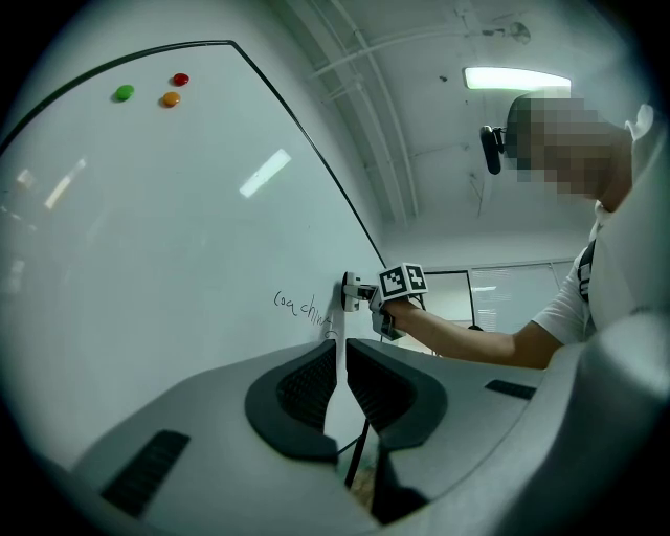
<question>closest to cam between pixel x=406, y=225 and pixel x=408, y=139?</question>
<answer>pixel x=408, y=139</answer>
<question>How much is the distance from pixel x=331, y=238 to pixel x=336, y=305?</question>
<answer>0.19 m</answer>
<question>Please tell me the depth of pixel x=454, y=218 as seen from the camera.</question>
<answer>2.21 m</answer>
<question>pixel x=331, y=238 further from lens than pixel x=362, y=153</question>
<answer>no</answer>
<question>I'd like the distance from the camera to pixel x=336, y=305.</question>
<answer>0.45 m</answer>
